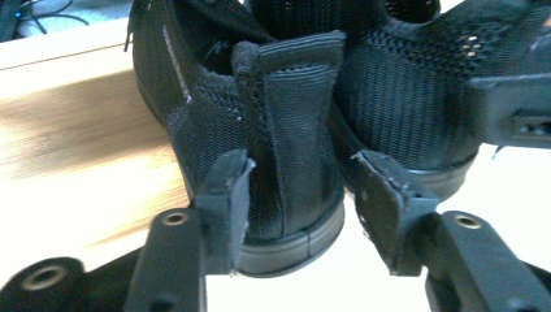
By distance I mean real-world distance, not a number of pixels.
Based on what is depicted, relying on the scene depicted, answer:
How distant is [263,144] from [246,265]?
0.218 feet

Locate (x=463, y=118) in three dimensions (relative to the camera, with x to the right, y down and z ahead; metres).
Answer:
(0.081, -0.016, 0.121)

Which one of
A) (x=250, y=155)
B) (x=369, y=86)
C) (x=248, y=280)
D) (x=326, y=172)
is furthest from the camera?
(x=248, y=280)

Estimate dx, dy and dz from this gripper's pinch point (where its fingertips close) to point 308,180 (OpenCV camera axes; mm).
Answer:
(5, 3, 8)

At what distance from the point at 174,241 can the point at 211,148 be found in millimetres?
76

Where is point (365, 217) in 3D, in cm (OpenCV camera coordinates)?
(3.1, 2.1, 9.7)

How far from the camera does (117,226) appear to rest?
0.177m

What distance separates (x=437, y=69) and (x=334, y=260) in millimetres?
121

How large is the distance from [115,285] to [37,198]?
0.176 m

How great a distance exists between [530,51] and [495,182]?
0.413 ft

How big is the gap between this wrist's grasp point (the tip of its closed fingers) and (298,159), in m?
0.006

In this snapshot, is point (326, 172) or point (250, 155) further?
point (326, 172)

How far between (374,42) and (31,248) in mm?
229

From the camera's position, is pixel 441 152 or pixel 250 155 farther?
pixel 441 152

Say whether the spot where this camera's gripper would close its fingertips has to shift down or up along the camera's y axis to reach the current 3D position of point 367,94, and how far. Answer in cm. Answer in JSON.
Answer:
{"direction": "up", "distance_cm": 4.0}

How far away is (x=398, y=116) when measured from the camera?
142 mm

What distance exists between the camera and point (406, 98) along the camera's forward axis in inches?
5.43

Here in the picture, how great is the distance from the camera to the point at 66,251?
16.8 cm

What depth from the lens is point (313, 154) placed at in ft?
0.389

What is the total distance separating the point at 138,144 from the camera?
0.210 metres

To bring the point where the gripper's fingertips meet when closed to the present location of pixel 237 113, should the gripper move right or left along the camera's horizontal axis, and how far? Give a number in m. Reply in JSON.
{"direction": "left", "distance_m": 0.026}

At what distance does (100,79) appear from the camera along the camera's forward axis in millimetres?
241

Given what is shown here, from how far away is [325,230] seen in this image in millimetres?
136

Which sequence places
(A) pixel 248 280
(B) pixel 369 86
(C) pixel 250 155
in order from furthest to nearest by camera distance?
(A) pixel 248 280 → (B) pixel 369 86 → (C) pixel 250 155

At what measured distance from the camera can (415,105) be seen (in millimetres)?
137

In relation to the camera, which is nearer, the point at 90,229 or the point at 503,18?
the point at 503,18

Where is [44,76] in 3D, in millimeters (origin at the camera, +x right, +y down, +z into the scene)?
(-198, -69, 240)
